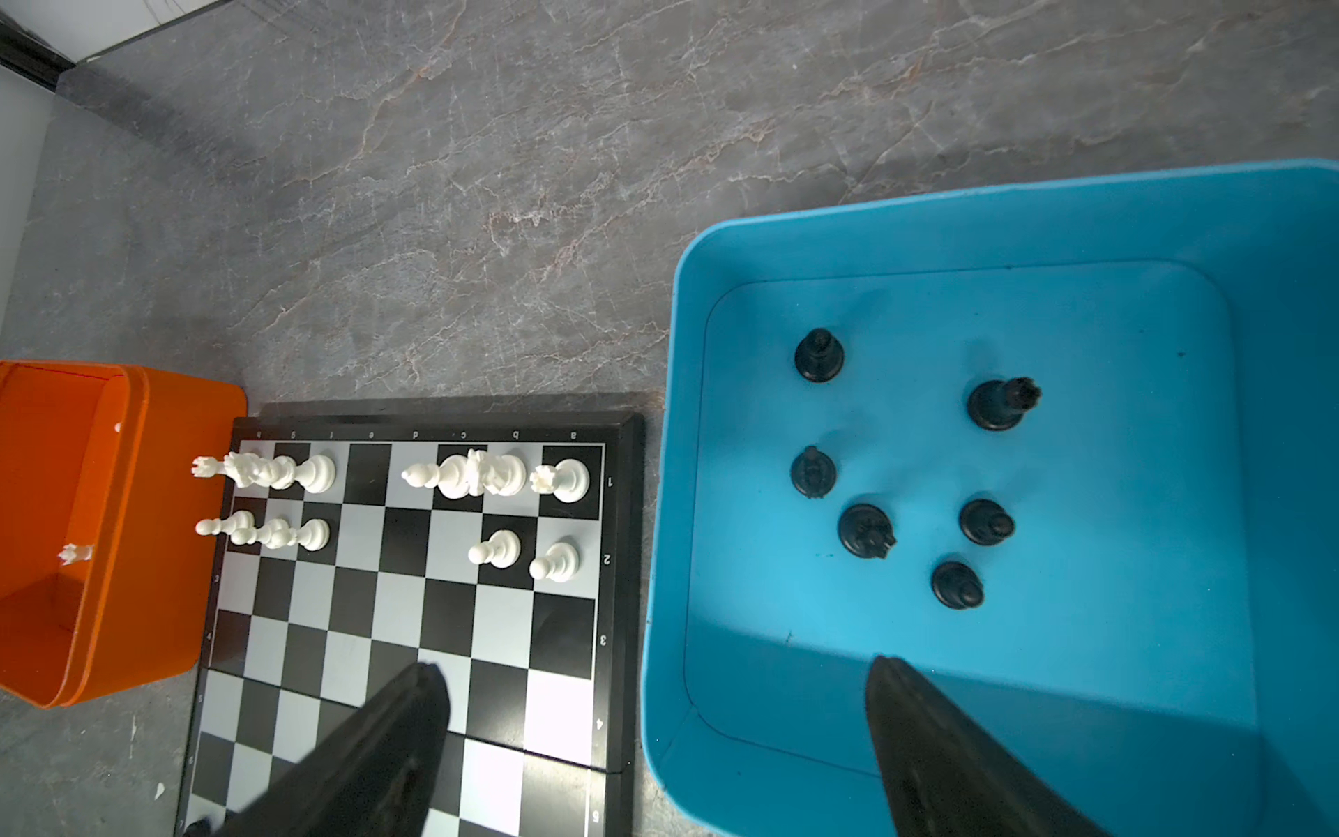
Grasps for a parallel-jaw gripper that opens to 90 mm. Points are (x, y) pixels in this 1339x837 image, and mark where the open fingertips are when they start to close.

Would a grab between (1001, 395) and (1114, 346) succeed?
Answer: No

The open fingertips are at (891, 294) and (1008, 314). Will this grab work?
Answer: No

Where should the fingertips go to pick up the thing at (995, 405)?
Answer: [[946, 425], [1045, 389]]

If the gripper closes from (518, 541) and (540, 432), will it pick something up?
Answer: No

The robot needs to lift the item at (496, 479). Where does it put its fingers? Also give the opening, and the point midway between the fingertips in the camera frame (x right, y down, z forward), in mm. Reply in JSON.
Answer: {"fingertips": [[504, 424], [509, 528]], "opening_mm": 45, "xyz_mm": [-69, 26, 219]}

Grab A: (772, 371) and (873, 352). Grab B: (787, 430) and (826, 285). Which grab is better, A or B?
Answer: A

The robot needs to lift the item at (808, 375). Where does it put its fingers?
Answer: [[814, 404], [826, 318]]

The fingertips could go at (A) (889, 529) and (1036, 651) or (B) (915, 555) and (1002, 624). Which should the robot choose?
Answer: B

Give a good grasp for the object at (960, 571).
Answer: [[930, 559], [990, 614]]

